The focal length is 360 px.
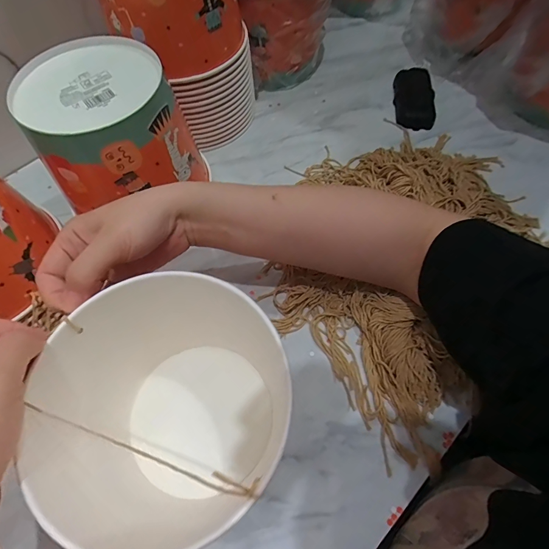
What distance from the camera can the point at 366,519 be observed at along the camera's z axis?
296 mm

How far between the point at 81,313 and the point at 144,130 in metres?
0.163

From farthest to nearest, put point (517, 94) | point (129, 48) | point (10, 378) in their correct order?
point (517, 94) → point (129, 48) → point (10, 378)

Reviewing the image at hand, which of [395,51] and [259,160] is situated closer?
[259,160]

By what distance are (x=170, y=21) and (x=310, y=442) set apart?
1.402ft

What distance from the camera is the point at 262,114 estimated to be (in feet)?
1.710

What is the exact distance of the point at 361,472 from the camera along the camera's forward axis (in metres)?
0.311

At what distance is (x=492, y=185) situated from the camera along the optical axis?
1.453 ft

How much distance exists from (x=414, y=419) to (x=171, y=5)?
455mm

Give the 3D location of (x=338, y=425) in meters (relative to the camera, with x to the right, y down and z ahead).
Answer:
(0.059, 0.139, 0.330)

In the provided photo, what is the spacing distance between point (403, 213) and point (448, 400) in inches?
7.08

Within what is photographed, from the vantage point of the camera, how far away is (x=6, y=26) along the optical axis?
393 mm

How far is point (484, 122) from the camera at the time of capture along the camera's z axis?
49.0cm

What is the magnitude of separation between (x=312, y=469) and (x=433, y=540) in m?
0.101

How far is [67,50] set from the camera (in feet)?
1.105

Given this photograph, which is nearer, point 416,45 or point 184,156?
point 184,156

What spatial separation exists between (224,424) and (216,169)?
318 millimetres

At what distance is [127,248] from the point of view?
26.3 cm

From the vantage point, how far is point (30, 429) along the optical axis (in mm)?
222

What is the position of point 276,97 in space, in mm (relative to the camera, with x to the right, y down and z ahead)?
(2, -268, 542)

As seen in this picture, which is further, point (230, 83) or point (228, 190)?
point (230, 83)

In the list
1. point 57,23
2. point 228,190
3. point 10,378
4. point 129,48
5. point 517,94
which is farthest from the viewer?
point 517,94

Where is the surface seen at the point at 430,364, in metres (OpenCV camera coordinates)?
(0.146, 0.085, 0.336)
